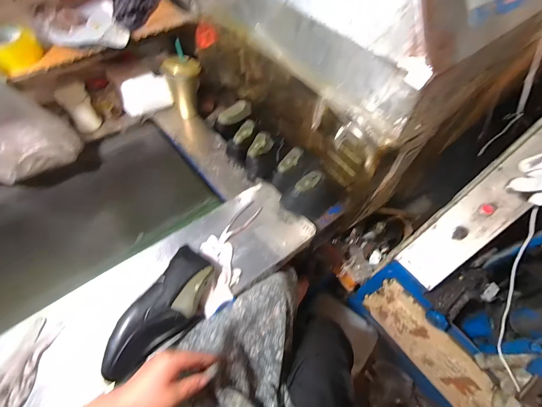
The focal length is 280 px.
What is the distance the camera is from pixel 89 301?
61.2cm

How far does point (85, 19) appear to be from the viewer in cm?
71.8

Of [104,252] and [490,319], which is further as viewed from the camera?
[104,252]

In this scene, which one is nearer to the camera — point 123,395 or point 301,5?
point 123,395

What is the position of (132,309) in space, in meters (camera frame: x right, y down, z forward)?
(-0.264, 0.201, 0.532)

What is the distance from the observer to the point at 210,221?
2.408 feet

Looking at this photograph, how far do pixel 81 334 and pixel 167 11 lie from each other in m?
0.901

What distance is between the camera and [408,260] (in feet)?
2.753

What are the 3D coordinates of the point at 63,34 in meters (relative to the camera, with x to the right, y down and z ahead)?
(-0.538, -0.438, 0.723)

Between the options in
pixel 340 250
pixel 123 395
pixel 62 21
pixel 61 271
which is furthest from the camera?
pixel 340 250

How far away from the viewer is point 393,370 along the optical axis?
1166mm

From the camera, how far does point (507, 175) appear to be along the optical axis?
2.479 feet

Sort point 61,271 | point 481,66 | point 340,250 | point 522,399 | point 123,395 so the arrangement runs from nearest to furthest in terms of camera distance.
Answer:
point 123,395 → point 522,399 → point 481,66 → point 61,271 → point 340,250

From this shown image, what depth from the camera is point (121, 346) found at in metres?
0.502

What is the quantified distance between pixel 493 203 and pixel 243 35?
83.0 centimetres

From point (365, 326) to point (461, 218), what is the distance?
2.022ft

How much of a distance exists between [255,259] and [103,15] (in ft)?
2.446

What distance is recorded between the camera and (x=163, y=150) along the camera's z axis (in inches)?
39.57

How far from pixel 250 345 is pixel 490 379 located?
0.705 meters

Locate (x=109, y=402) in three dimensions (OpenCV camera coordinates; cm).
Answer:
(-21.1, 26.1, 36.6)

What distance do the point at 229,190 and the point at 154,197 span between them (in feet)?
1.230

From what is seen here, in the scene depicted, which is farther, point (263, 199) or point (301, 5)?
point (263, 199)

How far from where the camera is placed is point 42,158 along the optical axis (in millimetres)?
711
